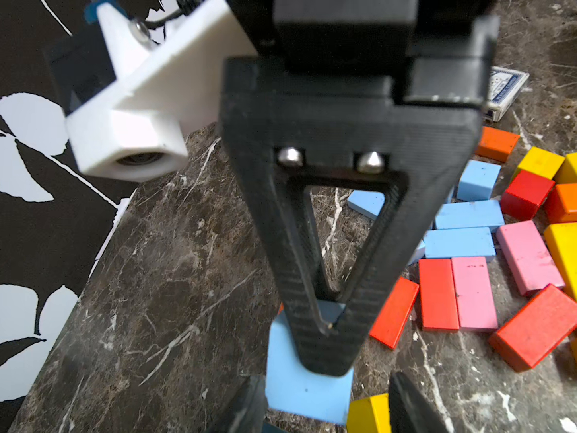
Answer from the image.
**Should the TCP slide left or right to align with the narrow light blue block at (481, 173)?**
right

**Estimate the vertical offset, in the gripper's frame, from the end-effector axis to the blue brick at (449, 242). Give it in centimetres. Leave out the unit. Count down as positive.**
3.9

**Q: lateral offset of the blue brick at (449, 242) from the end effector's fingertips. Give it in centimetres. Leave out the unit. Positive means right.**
12.4

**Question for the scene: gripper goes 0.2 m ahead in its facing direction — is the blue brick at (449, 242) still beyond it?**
No.

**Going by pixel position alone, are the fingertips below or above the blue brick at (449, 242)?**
Below.

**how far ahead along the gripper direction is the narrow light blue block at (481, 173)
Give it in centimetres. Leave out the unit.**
20.2

